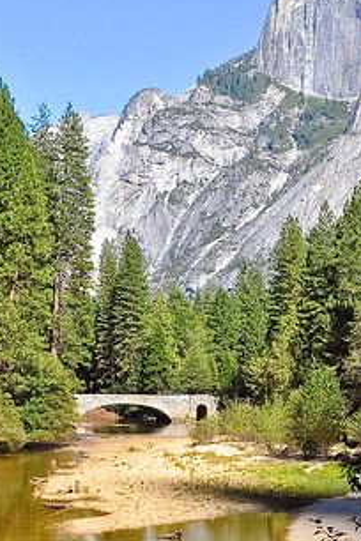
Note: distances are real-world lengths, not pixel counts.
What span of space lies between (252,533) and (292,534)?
3.97 feet

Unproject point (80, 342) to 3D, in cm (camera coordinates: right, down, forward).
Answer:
(-687, 493, 7096)

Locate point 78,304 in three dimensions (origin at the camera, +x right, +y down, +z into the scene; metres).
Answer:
(-7.07, 2.40, 71.75)

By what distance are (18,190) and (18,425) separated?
489 inches

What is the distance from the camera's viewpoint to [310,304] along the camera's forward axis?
62.3 meters

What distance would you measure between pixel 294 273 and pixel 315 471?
4123 centimetres

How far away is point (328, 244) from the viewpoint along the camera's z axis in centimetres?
6886

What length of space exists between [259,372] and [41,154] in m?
20.8

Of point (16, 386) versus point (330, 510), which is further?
point (16, 386)

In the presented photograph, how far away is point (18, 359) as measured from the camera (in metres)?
50.6

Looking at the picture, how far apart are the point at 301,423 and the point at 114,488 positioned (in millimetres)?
11663

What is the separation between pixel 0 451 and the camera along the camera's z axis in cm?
4774

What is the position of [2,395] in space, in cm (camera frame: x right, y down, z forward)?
(-837, 588, 4846)

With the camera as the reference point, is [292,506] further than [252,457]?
No

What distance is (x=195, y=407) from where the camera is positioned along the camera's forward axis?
254 ft

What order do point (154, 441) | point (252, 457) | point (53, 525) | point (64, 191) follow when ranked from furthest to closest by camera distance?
point (64, 191) > point (154, 441) > point (252, 457) > point (53, 525)

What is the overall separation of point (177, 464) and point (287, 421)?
5561 mm

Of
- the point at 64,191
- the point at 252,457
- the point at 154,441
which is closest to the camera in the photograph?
the point at 252,457

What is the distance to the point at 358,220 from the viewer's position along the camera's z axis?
6738cm

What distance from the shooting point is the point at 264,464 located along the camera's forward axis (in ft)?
141

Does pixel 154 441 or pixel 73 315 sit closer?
pixel 154 441

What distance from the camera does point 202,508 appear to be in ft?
104

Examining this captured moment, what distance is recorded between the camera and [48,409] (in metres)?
53.0
